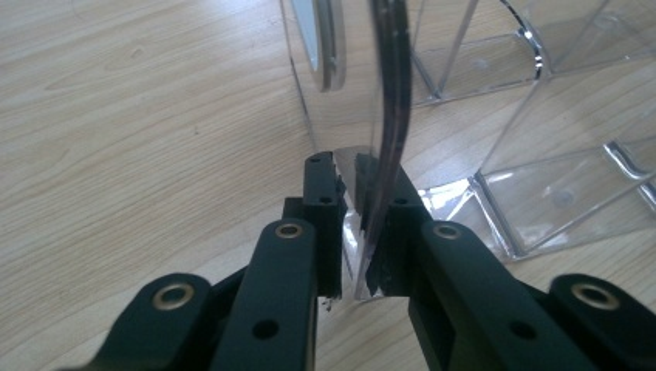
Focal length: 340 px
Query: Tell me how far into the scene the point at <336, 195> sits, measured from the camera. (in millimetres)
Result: 90
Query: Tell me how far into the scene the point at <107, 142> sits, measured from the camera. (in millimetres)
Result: 202
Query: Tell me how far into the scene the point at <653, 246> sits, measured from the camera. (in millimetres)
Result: 161
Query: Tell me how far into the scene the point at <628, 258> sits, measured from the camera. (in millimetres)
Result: 159
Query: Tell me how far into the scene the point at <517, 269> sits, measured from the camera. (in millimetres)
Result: 158
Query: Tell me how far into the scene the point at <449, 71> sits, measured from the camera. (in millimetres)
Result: 218
